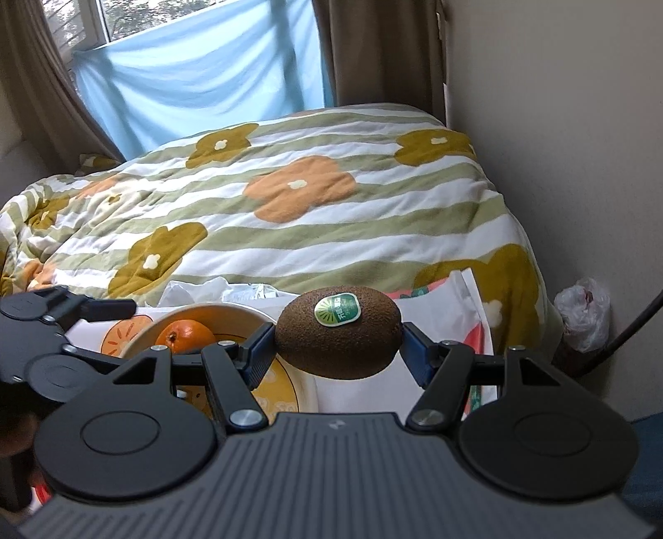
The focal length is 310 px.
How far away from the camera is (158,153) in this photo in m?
1.086

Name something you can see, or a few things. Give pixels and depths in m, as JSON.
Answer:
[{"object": "small plastic bag", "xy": [584, 311], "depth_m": 0.487}, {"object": "orange", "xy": [187, 336], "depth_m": 0.223}, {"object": "wall", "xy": [560, 125], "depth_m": 0.531}, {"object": "brown kiwi", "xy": [338, 336], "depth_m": 0.117}, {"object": "bowl", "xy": [232, 311], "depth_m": 0.254}, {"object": "green-striped flower quilt", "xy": [290, 207], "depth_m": 0.709}]

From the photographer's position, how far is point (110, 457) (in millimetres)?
35

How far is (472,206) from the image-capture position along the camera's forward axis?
595mm

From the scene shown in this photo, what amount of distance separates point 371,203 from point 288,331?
0.588 m

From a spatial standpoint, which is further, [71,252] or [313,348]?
[71,252]

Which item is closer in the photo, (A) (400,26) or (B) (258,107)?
(A) (400,26)

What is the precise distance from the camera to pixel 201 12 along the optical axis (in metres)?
0.979

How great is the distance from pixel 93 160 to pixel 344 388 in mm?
1816

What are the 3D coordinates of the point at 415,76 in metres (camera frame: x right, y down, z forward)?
(0.343, -0.762, 1.133)

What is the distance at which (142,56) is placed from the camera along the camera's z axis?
105.4 cm

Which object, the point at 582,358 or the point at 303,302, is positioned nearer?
the point at 303,302

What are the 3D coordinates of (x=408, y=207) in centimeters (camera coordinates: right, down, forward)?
(15.7, -10.2, 64.5)

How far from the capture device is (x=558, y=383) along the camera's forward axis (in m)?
0.061

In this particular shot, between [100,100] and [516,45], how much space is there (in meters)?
1.849

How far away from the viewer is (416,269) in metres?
0.525

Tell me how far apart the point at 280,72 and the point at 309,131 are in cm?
55.1

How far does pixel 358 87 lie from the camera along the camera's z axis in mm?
1180
